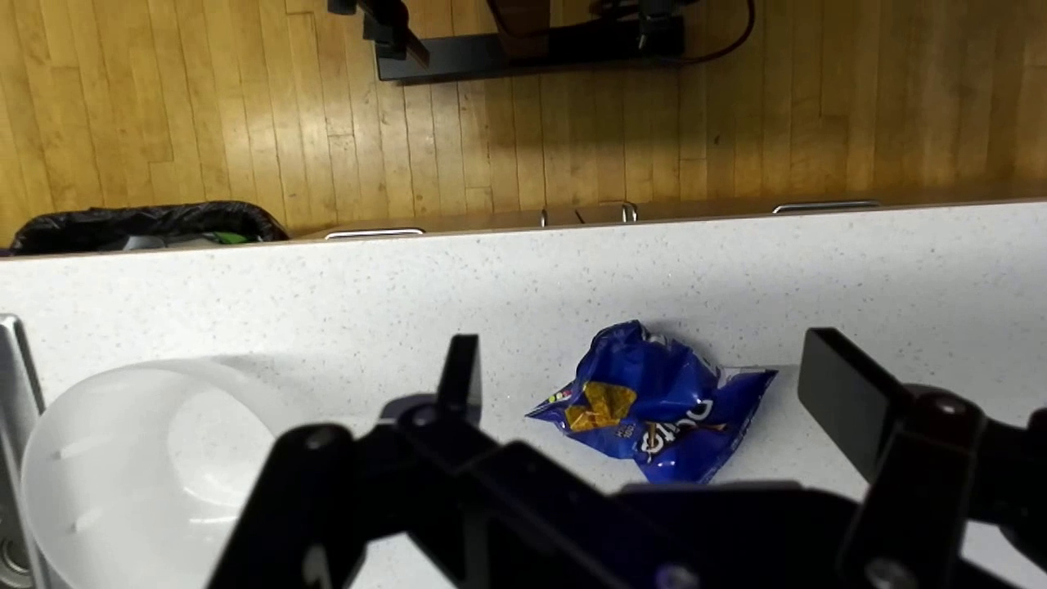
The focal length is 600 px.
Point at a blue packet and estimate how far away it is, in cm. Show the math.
Location: (654, 409)
Edge pixels: (582, 358), (741, 440)
Span in the image = sqrt((741 - 582)**2 + (440 - 358)**2) = 179 px
True span ~ 12.9 cm
Depth = focal length * true span / span in the image = 600 * 12.9 / 179 = 43.2 cm
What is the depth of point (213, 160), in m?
1.330
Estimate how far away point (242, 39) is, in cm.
128.8
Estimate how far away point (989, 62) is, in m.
1.212
